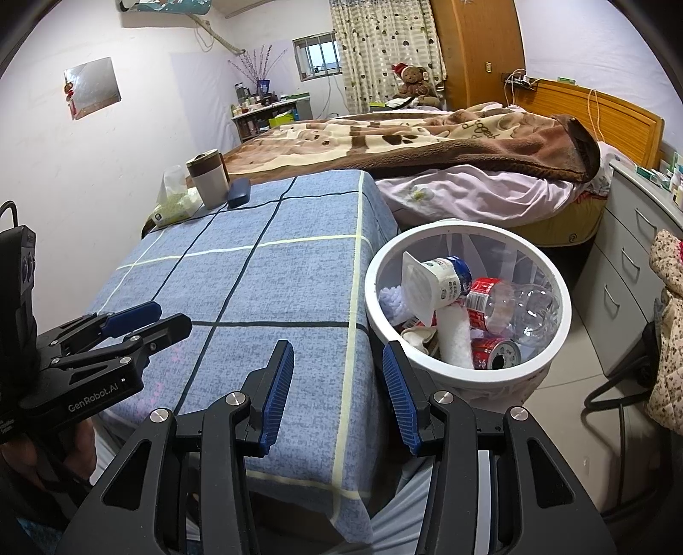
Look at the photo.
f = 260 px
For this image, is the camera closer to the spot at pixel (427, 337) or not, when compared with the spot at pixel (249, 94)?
Yes
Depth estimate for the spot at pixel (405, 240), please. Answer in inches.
13.0 in
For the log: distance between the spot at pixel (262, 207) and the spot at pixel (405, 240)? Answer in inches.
12.3 in
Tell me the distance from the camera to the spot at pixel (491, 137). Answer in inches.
30.8 in
